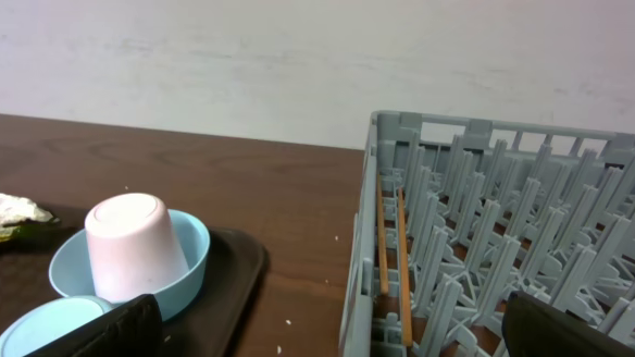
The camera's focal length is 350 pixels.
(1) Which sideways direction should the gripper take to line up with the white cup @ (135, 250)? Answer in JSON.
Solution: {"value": "left"}
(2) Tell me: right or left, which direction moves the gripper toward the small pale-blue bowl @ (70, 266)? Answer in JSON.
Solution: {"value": "left"}
